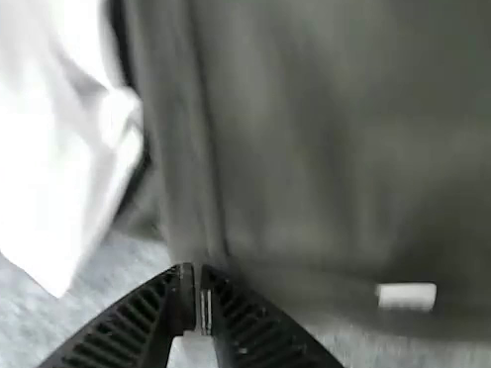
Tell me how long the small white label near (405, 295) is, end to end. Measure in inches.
0.7 inches.
